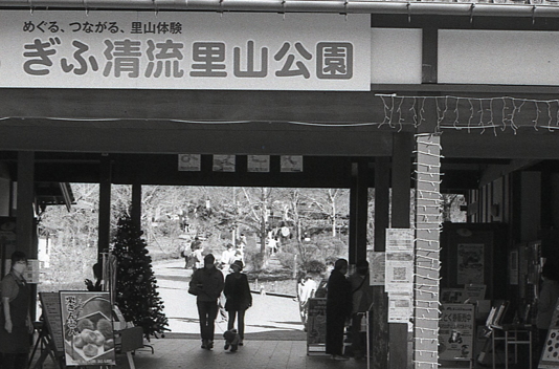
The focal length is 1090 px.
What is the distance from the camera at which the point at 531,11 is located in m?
8.03

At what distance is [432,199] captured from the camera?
8732 millimetres

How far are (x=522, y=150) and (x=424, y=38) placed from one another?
286 centimetres

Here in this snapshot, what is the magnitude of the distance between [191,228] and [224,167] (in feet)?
107

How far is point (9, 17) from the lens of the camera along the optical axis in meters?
8.81

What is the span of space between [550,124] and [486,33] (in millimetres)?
895

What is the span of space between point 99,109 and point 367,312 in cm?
669

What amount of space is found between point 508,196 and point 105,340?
8.29m

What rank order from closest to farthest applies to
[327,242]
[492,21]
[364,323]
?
[492,21], [364,323], [327,242]

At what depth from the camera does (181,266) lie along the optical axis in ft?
163

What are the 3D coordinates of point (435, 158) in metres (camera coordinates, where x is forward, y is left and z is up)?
(8.79, -1.27, 0.21)

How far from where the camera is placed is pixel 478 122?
8.70 m

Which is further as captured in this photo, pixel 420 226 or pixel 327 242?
pixel 327 242

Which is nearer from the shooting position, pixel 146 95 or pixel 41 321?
pixel 146 95

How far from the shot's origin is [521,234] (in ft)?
56.1

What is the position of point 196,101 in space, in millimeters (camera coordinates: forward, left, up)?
(8796, 663, 666)

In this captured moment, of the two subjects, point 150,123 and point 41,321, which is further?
point 41,321

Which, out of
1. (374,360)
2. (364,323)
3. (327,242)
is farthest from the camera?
(327,242)

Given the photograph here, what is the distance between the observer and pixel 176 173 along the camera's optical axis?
1765 cm

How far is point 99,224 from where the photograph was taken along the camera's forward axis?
1887 centimetres

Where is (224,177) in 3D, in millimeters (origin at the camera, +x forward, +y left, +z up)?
(17947, 894, 111)

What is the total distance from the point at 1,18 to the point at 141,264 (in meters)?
10.9

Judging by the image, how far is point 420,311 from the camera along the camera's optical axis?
28.7ft
